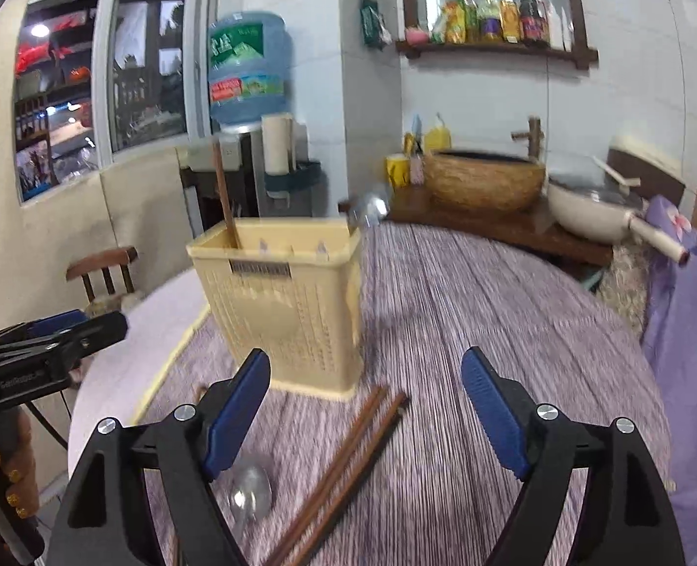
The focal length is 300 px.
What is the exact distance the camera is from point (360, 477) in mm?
206

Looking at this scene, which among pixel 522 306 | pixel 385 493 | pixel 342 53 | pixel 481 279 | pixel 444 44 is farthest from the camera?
pixel 444 44

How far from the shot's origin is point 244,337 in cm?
26.9

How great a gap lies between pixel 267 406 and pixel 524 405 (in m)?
0.258

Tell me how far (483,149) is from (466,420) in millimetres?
1042

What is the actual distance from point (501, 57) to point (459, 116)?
30.5cm

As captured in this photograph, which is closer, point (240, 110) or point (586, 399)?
point (586, 399)

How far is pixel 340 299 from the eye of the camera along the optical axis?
218 millimetres

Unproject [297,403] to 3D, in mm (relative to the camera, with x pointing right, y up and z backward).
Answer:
(-52, -119, -279)

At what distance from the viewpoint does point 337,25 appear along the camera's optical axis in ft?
2.198

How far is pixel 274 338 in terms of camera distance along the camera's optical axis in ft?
0.838

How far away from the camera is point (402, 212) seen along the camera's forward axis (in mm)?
795

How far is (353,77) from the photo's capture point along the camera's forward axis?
0.797 meters

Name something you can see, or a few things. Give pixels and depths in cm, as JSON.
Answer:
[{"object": "pan", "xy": [595, 210], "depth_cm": 48.9}, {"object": "woven basin", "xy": [483, 181], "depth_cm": 66.2}, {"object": "brown chopstick", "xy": [224, 196], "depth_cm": 26.9}, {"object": "cream utensil basket", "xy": [287, 308], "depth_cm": 23.1}, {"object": "steel spoon", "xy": [372, 210], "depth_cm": 22.6}]

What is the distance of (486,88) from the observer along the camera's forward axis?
0.850 meters

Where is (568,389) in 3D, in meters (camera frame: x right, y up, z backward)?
(0.232, -0.118, -0.244)

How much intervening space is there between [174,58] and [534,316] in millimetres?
1343

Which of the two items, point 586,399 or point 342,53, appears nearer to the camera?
point 586,399
